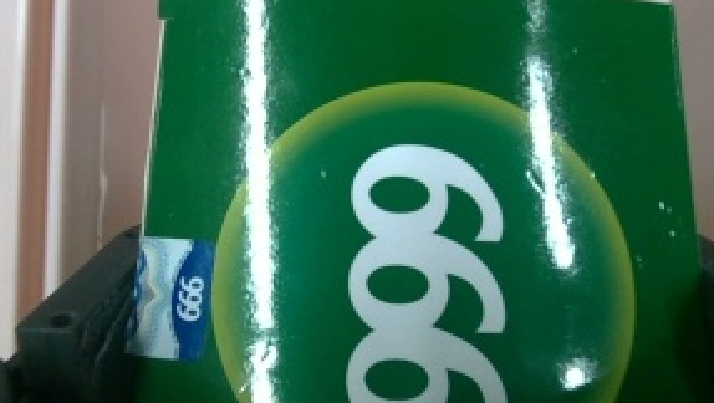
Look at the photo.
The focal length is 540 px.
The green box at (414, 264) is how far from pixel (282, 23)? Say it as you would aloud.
Forty millimetres

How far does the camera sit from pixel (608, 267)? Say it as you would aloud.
Seventy-five millimetres

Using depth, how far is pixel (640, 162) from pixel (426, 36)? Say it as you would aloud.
Thirty-six millimetres

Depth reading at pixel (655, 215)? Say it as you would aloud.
Seventy-seven millimetres

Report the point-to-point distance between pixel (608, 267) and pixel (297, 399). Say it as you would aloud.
Forty-six millimetres

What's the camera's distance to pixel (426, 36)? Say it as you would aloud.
Eighty millimetres

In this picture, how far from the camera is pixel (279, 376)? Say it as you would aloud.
Seventy-two millimetres

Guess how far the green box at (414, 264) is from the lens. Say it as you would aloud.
Seventy-five millimetres

